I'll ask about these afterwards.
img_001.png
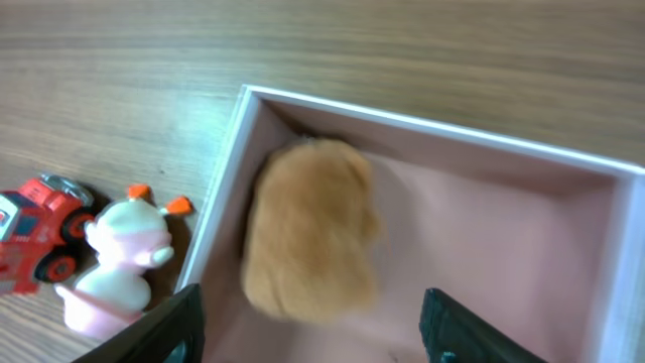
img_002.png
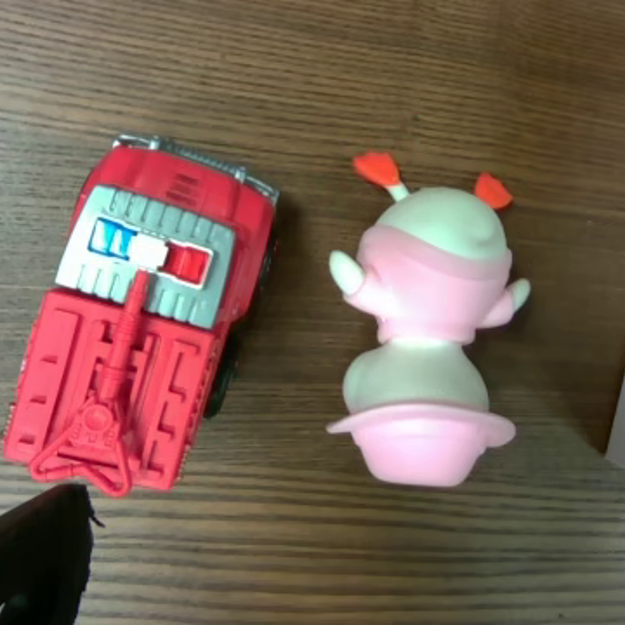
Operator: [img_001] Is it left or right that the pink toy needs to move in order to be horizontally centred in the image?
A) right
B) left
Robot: A
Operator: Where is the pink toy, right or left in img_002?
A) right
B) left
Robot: A
